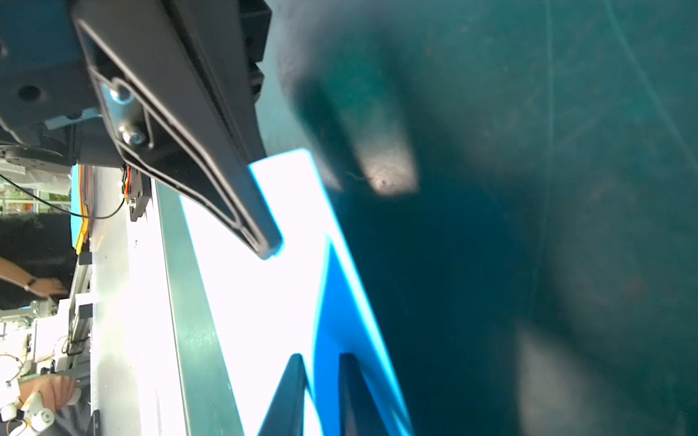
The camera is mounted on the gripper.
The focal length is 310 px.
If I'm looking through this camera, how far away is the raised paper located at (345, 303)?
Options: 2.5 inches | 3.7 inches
3.7 inches
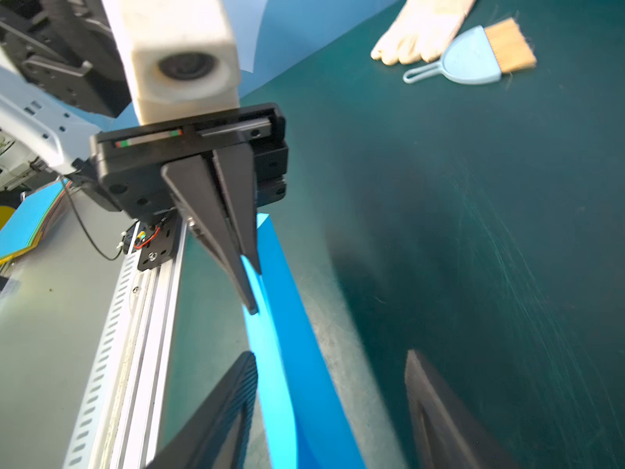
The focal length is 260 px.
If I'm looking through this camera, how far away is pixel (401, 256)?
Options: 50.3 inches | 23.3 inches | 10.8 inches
10.8 inches
